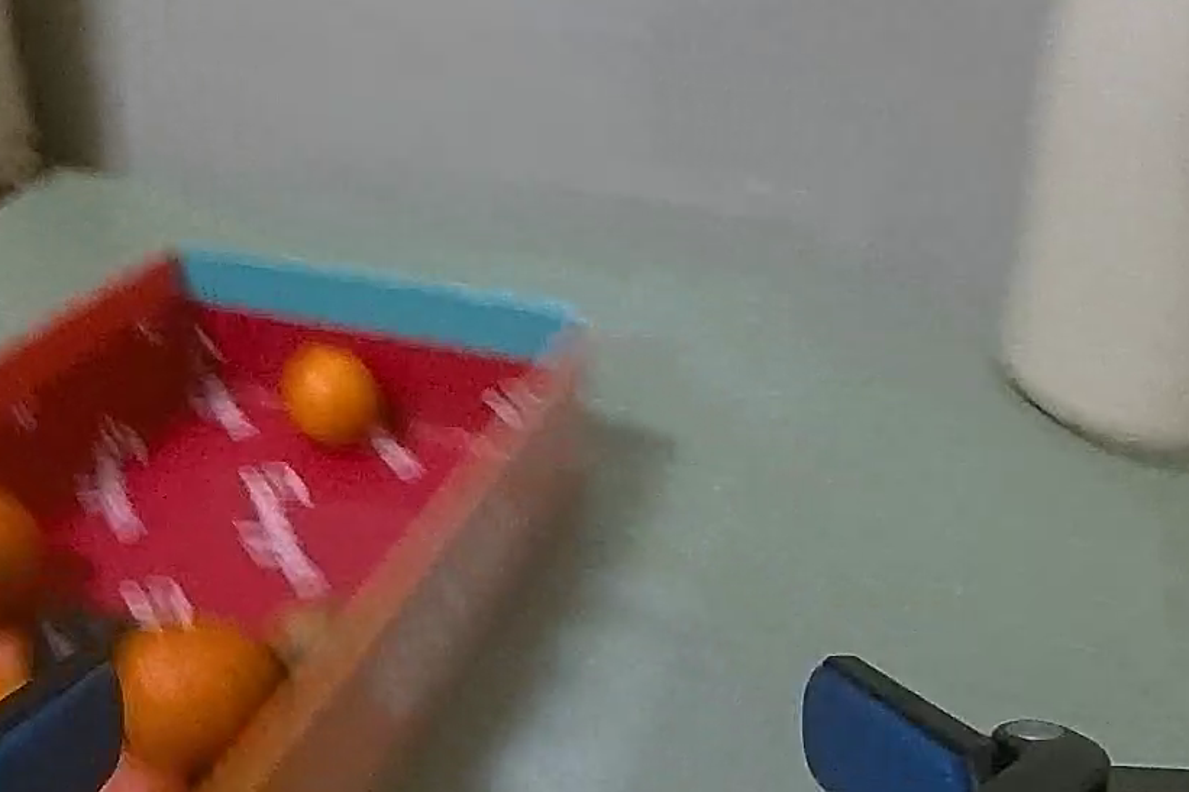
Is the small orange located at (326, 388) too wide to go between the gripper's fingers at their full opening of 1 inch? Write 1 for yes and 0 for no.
1
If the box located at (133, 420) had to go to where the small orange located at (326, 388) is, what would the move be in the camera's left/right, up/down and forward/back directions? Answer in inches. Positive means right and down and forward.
2.9, -0.4, -0.7
